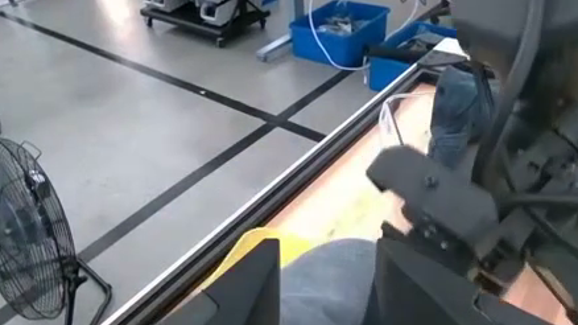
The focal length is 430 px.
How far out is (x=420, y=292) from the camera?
76mm

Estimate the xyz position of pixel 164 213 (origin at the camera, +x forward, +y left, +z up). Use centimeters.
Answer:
(178.8, 52.3, -21.5)

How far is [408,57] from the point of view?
8.113 ft

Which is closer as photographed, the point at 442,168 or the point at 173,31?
the point at 442,168

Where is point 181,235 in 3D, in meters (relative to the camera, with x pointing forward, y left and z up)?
(1.680, 0.425, -0.291)

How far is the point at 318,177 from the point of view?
0.520 metres

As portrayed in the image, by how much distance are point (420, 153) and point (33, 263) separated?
1302 mm

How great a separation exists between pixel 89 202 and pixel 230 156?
0.666 m

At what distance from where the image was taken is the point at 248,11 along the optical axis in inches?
133.52

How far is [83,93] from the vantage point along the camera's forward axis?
2.725m

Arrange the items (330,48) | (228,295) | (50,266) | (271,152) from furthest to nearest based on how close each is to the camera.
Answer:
(330,48), (271,152), (50,266), (228,295)

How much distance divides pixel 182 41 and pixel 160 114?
42.23 inches

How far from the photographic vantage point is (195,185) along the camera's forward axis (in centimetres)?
192.5

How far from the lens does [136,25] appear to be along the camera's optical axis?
366.1 cm

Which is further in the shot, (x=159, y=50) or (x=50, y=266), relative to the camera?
(x=159, y=50)

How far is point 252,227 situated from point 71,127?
2273 millimetres

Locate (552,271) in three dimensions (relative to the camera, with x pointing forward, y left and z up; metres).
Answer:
(0.209, -0.132, -0.055)

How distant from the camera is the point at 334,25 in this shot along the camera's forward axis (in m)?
2.984

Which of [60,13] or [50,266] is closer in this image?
[50,266]

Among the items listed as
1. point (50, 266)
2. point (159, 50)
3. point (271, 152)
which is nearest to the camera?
point (50, 266)

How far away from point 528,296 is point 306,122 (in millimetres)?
1968

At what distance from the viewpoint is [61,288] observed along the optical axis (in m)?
1.160

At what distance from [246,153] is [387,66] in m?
1.013
